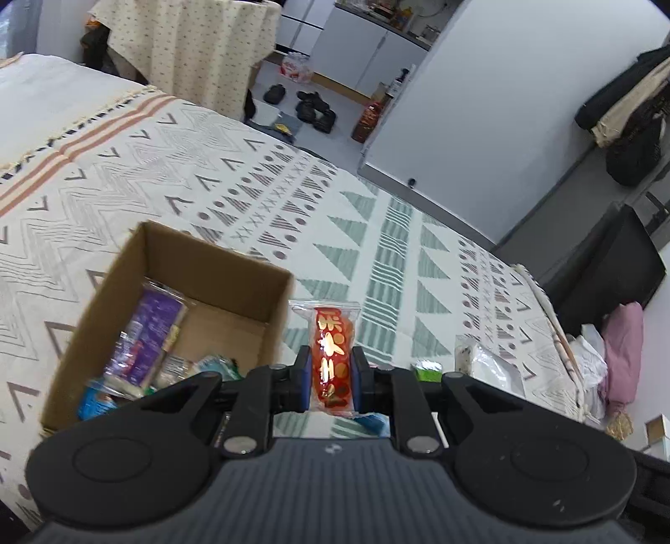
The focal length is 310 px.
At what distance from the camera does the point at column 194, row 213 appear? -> 399 mm
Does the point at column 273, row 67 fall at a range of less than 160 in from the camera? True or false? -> true
